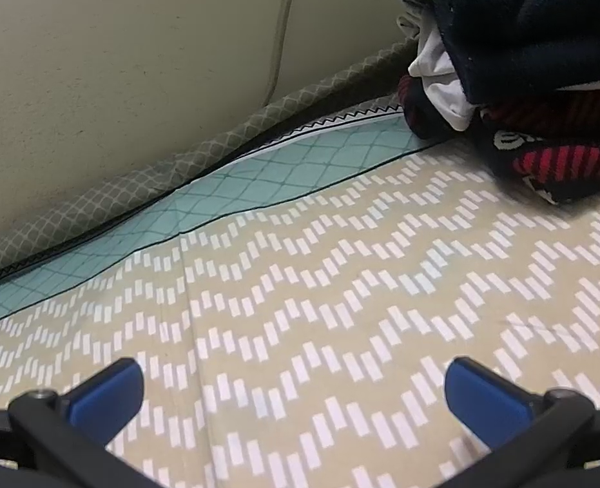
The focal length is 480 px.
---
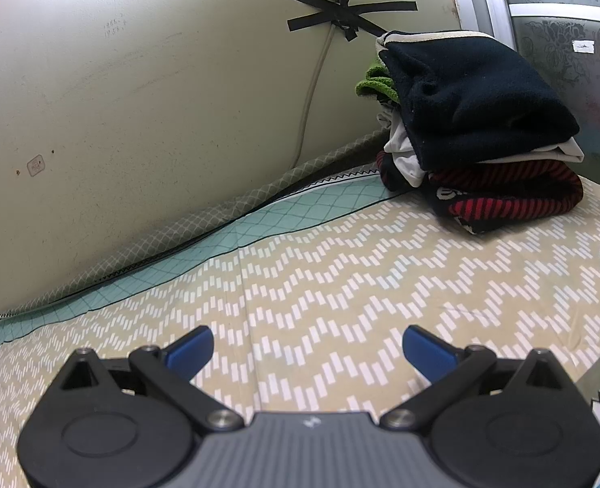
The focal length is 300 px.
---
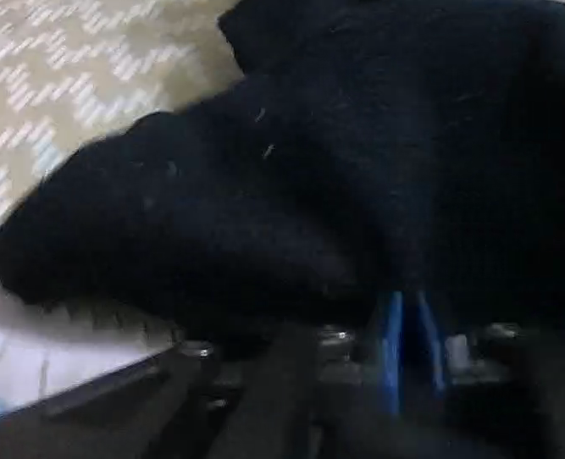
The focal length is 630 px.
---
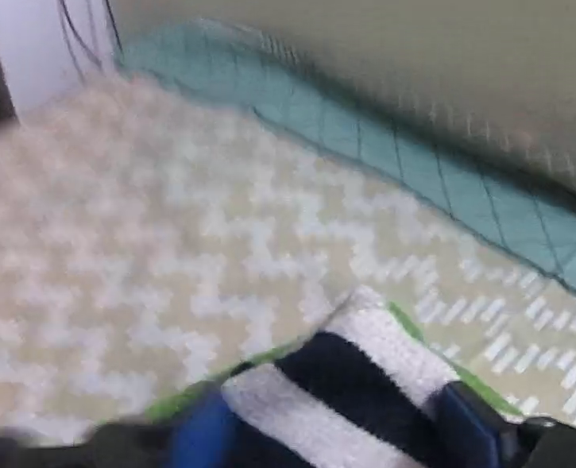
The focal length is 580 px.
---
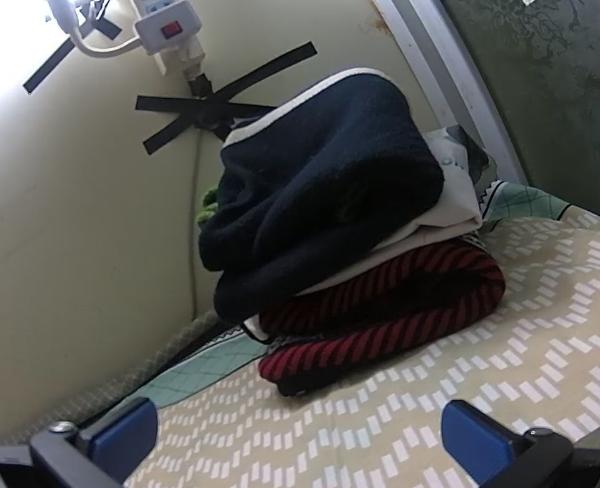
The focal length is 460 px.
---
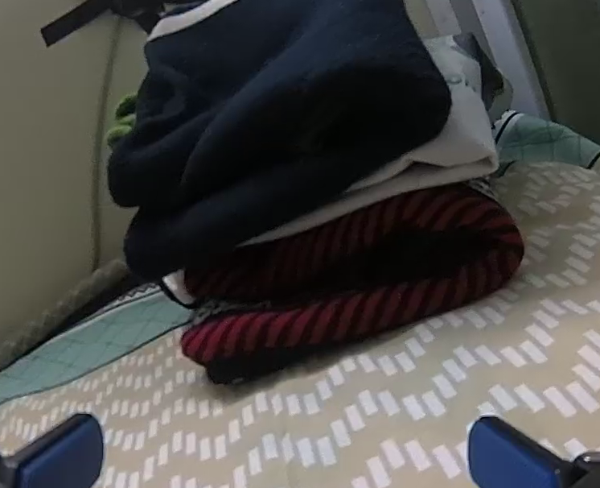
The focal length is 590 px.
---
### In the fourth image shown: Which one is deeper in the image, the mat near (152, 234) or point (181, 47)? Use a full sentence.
Comparing the mat near (152, 234) and point (181, 47), the more distant object is point (181, 47).

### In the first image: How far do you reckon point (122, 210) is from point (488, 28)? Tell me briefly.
distance from point (122, 210) to point (488, 28) is roughly 0.306 m

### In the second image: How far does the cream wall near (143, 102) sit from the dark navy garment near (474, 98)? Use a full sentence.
Taking depth into account, the dark navy garment near (474, 98) and the cream wall near (143, 102) are 0.386 m apart.

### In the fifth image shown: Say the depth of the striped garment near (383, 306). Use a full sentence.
From where the picture was taken, the striped garment near (383, 306) is about 0.289 m away.

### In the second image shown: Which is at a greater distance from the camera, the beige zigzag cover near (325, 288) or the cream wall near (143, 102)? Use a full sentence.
Measured from the camera, the farther of the beige zigzag cover near (325, 288) and the cream wall near (143, 102) is the cream wall.

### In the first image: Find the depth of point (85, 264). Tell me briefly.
Measured from the camera, point (85, 264) is 0.340 m away.

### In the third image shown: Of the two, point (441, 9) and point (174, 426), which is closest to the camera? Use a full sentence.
Comparing point (441, 9) with point (174, 426), the nearer to the camera is point (174, 426).

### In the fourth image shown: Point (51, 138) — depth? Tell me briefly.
The depth of point (51, 138) is 0.470 m.

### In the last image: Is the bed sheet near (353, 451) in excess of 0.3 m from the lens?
no

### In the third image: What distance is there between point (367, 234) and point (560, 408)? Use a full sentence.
The actual distance between point (367, 234) and point (560, 408) is close to 0.080 m.

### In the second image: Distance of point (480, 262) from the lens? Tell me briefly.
The z-distance from the camera to point (480, 262) is 0.200 m.

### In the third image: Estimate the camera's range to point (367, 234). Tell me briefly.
Along the camera's viewing axis, point (367, 234) is 0.150 m out.

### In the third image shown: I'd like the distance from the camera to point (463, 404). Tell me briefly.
Measured from the camera, point (463, 404) is 0.099 m away.

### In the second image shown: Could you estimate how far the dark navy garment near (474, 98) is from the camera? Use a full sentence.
The dark navy garment near (474, 98) appears at a camera distance of 0.215 m.

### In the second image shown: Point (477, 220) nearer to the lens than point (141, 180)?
yes

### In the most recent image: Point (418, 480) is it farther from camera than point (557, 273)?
no

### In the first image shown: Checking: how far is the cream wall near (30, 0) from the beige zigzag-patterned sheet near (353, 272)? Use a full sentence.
The distance separating the cream wall near (30, 0) and the beige zigzag-patterned sheet near (353, 272) is roughly 0.338 m.

